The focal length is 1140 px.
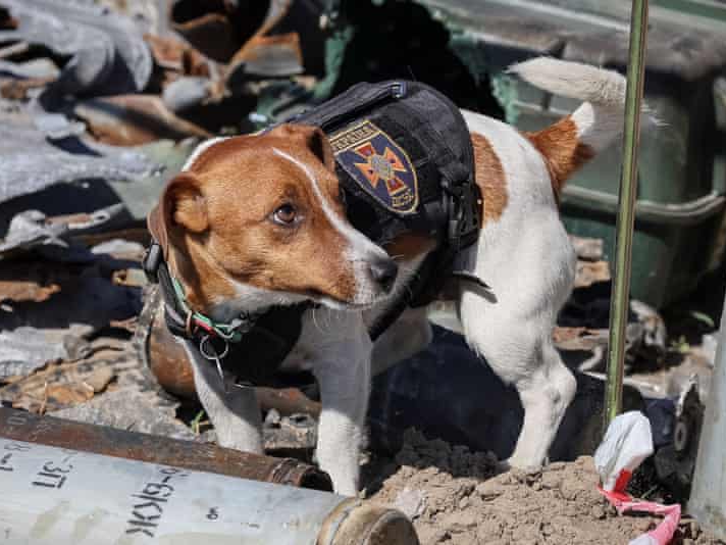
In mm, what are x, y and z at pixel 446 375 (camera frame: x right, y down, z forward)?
(296, 365, 4079)

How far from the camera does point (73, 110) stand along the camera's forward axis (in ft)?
23.2

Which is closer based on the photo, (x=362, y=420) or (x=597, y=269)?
(x=362, y=420)

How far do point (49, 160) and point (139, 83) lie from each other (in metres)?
2.18

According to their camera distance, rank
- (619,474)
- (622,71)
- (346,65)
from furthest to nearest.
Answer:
(346,65) > (622,71) > (619,474)

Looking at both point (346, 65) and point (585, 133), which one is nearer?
point (585, 133)

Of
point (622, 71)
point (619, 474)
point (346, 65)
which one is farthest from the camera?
point (346, 65)

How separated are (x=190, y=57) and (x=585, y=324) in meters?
3.87

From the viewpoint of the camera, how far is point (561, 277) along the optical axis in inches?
142

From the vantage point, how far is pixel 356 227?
10.5ft

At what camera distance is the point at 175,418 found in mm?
4129

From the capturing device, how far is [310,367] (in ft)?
10.9

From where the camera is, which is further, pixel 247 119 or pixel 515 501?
pixel 247 119

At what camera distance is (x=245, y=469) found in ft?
9.05

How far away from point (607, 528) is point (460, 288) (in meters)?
0.90

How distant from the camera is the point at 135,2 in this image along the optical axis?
903cm

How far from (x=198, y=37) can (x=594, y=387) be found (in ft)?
15.8

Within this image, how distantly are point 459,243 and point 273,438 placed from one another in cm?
107

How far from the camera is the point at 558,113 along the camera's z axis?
5.45 metres

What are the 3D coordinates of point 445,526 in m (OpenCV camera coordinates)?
(0.22, 0.69, 3.14)

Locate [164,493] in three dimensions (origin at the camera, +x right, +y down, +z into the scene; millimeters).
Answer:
(-417, 465, 2395)

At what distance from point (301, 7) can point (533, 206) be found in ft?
15.0

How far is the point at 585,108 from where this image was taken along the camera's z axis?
375 centimetres
